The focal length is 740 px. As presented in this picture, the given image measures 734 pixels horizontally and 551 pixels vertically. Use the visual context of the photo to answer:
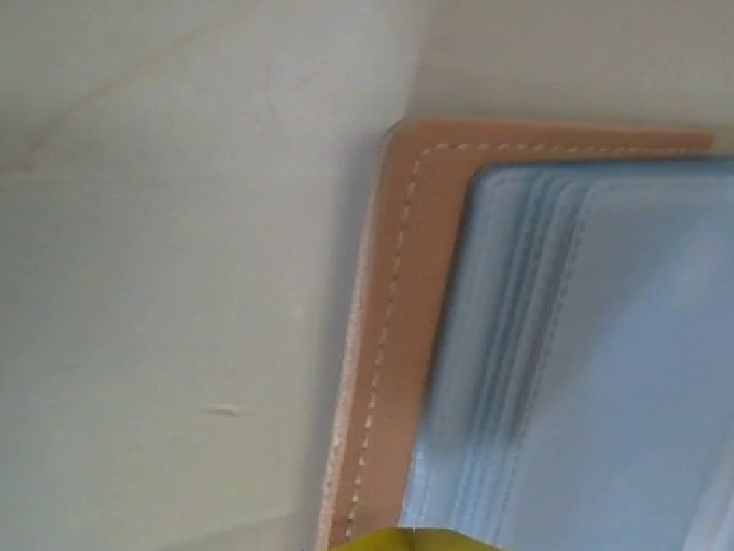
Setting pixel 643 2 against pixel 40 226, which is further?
pixel 643 2

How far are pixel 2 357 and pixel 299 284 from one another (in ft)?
0.10

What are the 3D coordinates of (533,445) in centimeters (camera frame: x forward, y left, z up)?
(9.9, -2.3, -2.3)

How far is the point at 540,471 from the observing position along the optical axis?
102 mm

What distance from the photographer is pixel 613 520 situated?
0.388 feet

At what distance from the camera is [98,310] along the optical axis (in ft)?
0.24

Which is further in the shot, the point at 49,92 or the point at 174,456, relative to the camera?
the point at 174,456

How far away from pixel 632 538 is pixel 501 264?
0.225 ft

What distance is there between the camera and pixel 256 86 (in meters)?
0.07

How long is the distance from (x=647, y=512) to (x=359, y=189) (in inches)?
3.19

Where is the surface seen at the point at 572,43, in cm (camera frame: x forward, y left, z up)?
(9.0, -2.5, 2.8)

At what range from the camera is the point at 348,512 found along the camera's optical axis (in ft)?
0.32

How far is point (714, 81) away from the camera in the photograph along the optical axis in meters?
0.11

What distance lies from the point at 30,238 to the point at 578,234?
5.8 cm

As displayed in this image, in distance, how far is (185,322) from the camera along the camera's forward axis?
79 millimetres

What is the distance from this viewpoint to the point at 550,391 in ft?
0.31

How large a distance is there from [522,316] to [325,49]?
3.9cm

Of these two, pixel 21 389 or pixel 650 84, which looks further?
pixel 650 84

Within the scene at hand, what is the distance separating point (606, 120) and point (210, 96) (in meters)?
0.06

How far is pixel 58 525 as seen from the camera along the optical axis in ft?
0.27

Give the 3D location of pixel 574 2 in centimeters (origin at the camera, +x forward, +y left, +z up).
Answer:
(8.7, -2.5, 3.3)
